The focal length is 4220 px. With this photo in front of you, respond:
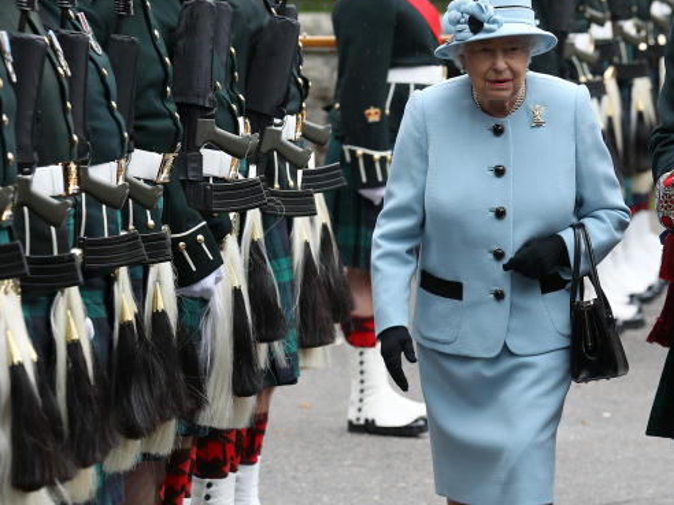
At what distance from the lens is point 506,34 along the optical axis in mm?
10440

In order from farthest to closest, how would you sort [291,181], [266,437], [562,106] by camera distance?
[266,437]
[291,181]
[562,106]

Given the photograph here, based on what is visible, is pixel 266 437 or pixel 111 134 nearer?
pixel 111 134

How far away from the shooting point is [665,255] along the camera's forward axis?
10.6m

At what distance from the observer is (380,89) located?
1560 cm

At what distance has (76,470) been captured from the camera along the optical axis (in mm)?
8734

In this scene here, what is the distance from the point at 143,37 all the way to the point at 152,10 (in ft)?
1.32

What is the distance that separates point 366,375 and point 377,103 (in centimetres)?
112

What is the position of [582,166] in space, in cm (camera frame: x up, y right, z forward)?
(22, 62, 1070)

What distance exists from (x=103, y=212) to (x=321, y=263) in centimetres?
336

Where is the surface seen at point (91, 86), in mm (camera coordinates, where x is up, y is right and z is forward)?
(384, -570, 9779)

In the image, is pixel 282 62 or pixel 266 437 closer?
pixel 282 62

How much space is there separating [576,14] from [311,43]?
3.45 metres

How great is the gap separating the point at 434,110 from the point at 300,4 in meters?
15.2

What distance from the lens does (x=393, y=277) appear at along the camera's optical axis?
1062 centimetres

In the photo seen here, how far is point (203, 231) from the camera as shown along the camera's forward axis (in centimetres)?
1102

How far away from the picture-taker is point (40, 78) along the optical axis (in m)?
8.92

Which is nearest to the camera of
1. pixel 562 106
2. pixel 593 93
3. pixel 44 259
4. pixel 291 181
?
pixel 44 259

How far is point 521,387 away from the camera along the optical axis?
10442 mm

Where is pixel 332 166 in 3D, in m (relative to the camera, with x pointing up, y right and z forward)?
(0.27, -0.02, 13.30)

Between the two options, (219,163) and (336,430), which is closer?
(219,163)

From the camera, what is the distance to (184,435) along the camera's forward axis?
11155 millimetres

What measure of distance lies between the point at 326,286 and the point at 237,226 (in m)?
1.32
